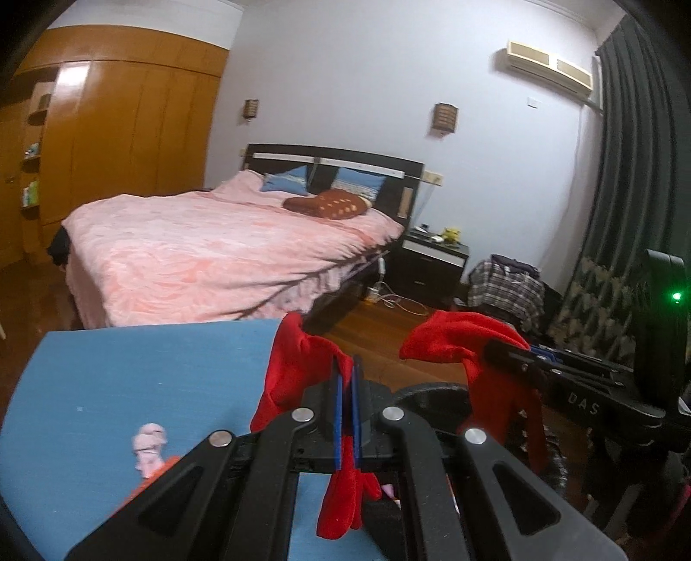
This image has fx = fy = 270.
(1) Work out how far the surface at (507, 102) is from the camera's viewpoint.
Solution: 1.43m
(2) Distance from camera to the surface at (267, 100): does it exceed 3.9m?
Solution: no
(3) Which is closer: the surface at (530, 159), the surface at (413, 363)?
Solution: the surface at (413, 363)
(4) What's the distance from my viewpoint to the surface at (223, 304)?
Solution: 0.66m
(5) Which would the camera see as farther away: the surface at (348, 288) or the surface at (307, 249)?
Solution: the surface at (348, 288)
